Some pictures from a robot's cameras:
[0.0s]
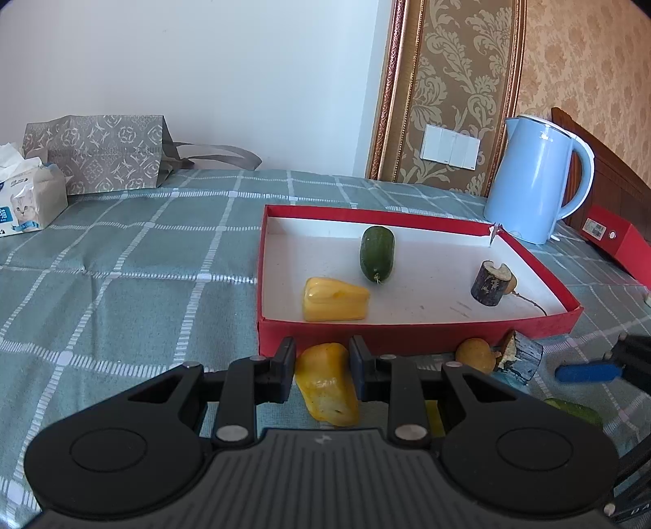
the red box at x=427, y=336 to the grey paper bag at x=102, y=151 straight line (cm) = 50.9
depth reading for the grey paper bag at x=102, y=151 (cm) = 36.2
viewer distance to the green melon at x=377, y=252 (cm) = 26.9
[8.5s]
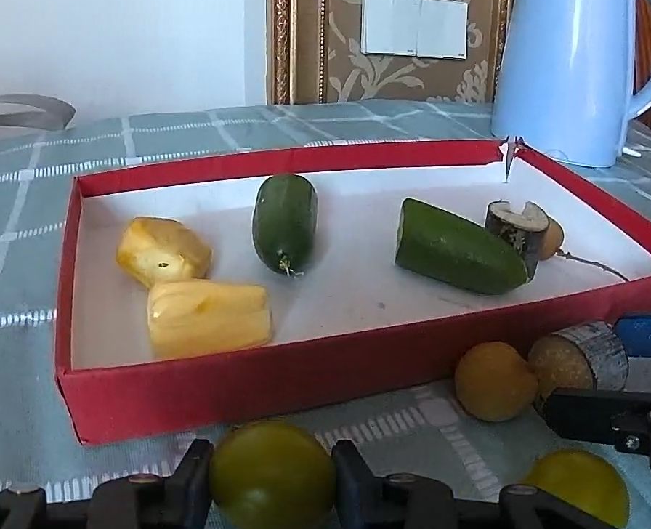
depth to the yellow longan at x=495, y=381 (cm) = 18.3
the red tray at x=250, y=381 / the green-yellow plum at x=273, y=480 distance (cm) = 5.4
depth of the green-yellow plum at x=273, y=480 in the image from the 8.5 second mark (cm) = 12.1
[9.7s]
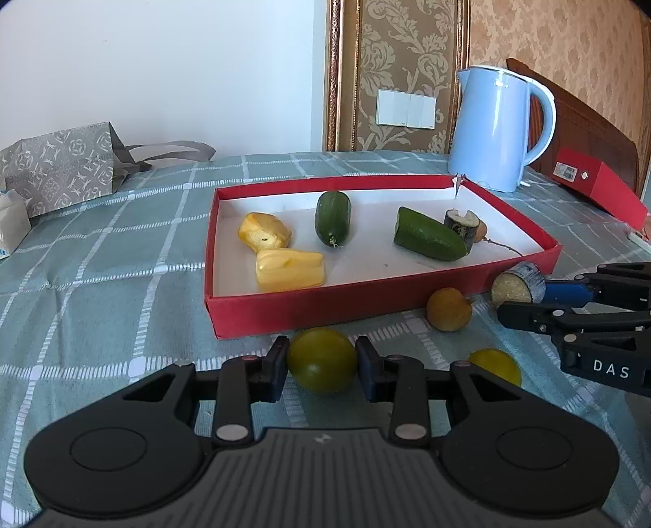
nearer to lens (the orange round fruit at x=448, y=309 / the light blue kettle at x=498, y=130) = orange round fruit
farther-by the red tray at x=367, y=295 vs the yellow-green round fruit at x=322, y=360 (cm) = 5.5
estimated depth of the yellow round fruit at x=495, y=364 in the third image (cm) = 13.2
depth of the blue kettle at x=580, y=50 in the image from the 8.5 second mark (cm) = 48.3
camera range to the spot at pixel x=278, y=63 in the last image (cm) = 60.6
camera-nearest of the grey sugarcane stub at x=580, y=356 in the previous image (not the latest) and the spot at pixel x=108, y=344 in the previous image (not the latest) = grey sugarcane stub at x=580, y=356 in the previous image (not the latest)
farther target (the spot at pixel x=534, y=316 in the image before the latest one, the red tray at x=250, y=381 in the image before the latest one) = spot at pixel x=534, y=316 in the image before the latest one
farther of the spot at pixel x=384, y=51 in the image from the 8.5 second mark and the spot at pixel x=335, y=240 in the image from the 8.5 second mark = spot at pixel x=384, y=51 in the image from the 8.5 second mark
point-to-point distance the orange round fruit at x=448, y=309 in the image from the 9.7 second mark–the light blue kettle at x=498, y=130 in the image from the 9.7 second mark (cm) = 44.5
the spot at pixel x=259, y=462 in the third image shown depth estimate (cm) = 5.1
